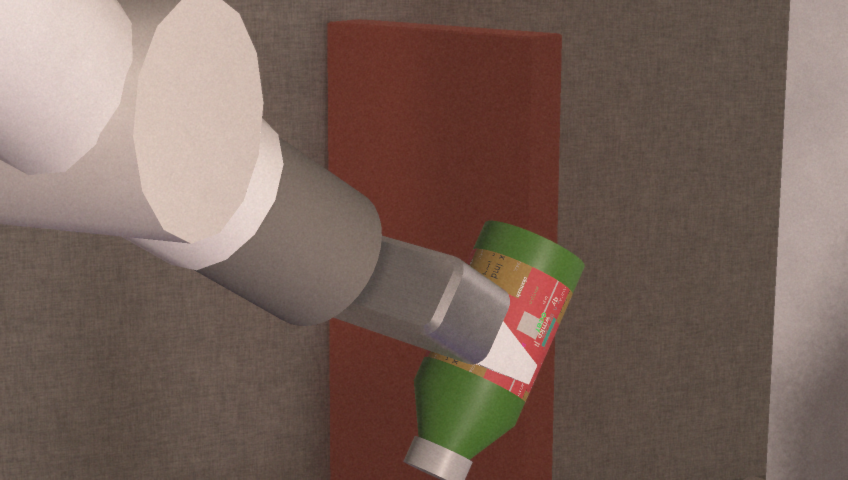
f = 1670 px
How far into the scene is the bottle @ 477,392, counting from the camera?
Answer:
Looks like 0.77m.
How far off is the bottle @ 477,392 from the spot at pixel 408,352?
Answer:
2.61m
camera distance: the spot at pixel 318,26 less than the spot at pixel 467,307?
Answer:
No
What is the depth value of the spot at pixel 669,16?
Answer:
That's 3.75m.
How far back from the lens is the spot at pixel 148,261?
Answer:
3.40m or so.
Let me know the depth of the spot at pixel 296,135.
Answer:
3.47m, roughly.
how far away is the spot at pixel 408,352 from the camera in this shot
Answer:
Roughly 3.38m from the viewpoint.
